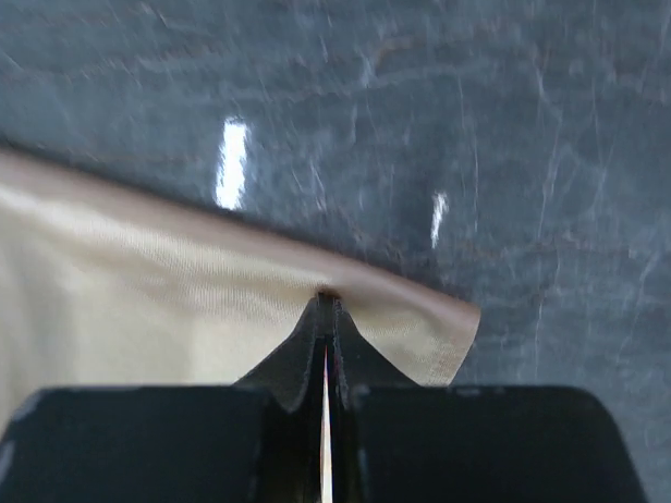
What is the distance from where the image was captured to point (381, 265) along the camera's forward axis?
6.11 inches

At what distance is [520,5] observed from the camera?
0.417 feet

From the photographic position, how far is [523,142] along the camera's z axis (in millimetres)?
138

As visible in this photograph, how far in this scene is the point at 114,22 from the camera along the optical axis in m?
0.141

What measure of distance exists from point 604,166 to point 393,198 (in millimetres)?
68

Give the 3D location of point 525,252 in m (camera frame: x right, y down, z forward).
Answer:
(0.066, 0.000, 0.148)

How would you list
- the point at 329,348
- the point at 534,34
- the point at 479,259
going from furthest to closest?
1. the point at 479,259
2. the point at 534,34
3. the point at 329,348

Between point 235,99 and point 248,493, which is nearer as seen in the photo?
point 248,493

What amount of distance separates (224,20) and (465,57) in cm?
7.8

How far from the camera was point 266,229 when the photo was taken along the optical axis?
0.156 meters

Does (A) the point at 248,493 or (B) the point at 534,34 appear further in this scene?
(B) the point at 534,34

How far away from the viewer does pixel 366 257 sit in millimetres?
155

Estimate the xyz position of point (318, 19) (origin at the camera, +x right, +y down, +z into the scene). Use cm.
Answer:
(-0.5, -7.4, 13.4)

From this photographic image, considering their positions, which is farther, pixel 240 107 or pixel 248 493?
pixel 240 107

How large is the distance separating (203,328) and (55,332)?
0.219ft

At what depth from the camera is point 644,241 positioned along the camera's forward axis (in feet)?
0.468

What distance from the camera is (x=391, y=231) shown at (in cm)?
15.1

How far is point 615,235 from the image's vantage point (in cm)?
14.3

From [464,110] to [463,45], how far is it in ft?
0.064

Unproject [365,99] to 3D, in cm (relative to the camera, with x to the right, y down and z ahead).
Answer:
(1.0, -5.0, 13.9)

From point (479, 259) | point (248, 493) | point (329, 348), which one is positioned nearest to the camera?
point (248, 493)

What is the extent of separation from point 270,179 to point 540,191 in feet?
0.302
